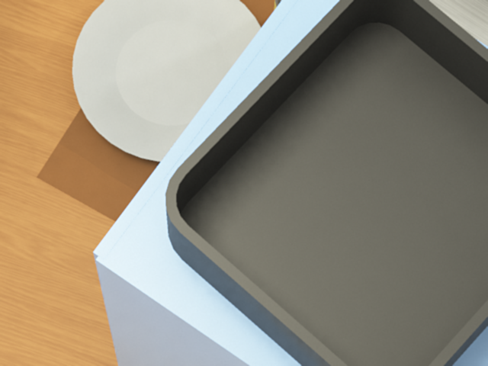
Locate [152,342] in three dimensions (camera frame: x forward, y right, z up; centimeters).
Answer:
(171.6, -7.7, -13.5)

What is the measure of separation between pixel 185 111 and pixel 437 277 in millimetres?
611

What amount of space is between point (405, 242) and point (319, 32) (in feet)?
0.574

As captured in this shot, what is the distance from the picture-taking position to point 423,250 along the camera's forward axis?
1.566 metres

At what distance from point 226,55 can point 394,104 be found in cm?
55.4

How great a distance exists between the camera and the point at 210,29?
214.1 centimetres

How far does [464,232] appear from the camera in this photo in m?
1.571

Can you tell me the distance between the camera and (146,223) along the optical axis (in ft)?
5.161

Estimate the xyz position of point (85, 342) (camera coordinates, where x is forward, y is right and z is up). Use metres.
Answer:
(2.045, -0.159, -0.160)

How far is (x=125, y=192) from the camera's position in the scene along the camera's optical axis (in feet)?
6.865

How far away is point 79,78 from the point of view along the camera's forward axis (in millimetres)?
2111

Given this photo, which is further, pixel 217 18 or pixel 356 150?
pixel 217 18

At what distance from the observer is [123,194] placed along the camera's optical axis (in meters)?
2.092

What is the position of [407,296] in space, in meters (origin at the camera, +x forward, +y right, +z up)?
(1.555, 0.125, -0.087)

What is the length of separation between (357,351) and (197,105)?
627 mm

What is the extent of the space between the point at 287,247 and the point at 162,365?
264mm

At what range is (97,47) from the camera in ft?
6.977

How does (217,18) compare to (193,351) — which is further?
(217,18)

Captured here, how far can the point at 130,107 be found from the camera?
211.6 centimetres

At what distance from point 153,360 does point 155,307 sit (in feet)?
0.707
